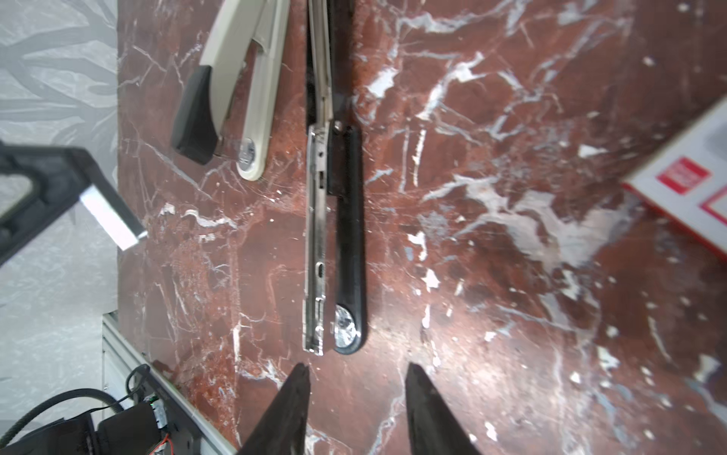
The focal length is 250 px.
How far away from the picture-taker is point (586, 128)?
11.6 cm

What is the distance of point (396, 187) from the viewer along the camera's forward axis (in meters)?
0.17

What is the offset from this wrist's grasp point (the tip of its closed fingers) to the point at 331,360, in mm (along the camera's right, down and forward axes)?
(-16, 46, 108)

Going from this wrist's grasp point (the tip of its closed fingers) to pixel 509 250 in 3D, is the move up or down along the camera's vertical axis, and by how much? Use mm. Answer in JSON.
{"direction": "up", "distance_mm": 40}

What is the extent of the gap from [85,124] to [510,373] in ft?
2.46

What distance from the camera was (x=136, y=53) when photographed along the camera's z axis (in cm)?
41.2

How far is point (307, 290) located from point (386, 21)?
17.6cm

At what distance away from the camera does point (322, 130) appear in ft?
0.56

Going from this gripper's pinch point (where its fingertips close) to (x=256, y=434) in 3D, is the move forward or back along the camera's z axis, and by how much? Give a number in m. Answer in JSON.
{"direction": "back", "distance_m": 0.031}

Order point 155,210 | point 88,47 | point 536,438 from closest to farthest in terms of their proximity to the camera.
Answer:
1. point 536,438
2. point 155,210
3. point 88,47

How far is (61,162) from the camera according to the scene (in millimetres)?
99

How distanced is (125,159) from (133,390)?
36.2cm

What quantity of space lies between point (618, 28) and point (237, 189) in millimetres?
285

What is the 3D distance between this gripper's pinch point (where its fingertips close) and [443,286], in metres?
0.08

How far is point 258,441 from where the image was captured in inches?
2.40

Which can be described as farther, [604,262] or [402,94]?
[402,94]

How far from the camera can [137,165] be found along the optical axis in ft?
1.37

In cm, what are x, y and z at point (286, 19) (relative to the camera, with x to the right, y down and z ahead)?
(-5.8, -16.8, 22.0)

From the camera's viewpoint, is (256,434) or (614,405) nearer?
(256,434)

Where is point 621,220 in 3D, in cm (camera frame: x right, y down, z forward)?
(11.6, -0.4, 11.1)

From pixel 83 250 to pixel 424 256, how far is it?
2.255 feet

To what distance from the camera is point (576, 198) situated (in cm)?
11.9

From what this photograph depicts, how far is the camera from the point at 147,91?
1.278 feet

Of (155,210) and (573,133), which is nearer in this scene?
(573,133)

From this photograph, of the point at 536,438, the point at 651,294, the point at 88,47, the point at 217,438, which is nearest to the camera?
the point at 651,294

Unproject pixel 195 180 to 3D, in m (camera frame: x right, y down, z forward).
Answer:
(-0.195, -0.056, 0.315)
